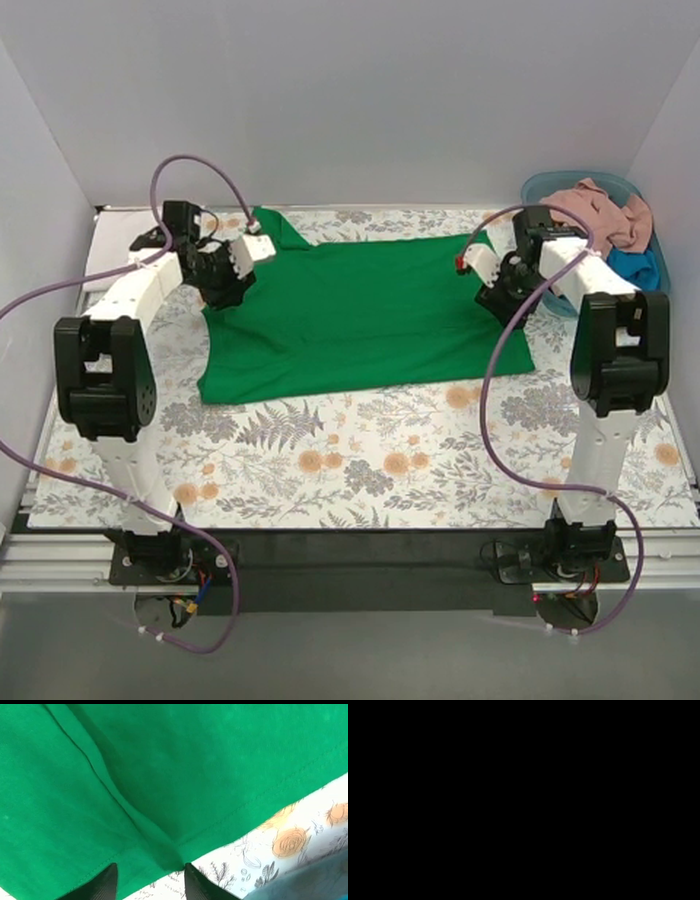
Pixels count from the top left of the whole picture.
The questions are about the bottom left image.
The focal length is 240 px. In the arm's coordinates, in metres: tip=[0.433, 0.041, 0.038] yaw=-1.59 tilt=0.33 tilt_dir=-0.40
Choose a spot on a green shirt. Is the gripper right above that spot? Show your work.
Green shirt: pixel (110, 766)
Where the gripper would land: (146, 844)
Error right in the image ~ -0.020 m
Error up in the image ~ 0.055 m
Image right, in the arm's axes = (cos(yaw), sin(yaw)) = (cos(-1.59), sin(-1.59)) = (-0.019, -1.000)
Image up, in the arm's axes = (-sin(yaw), cos(yaw)) = (1.000, -0.019)
Move = error right * image right + error up * image up = -0.020 * (-0.019, -1.000) + 0.055 * (1.000, -0.019) = (0.055, 0.019) m
New position = tip + move = (0.433, 0.041) + (0.055, 0.019) = (0.488, 0.060) m
Length of the move = sqrt(0.055**2 + 0.019**2) = 0.058 m
Lined up (within 0.02 m)? 0.058 >= 0.02, so no
